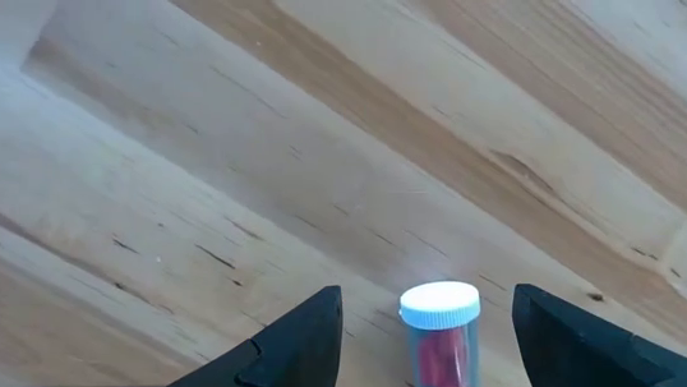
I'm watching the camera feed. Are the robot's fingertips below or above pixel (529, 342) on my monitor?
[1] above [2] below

1

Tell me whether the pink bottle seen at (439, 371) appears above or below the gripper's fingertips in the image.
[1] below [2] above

1

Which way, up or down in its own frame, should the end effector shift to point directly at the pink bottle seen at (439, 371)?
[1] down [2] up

1

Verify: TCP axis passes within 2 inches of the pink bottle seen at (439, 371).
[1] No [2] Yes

2

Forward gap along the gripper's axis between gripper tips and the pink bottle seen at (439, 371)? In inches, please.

0.3 inches

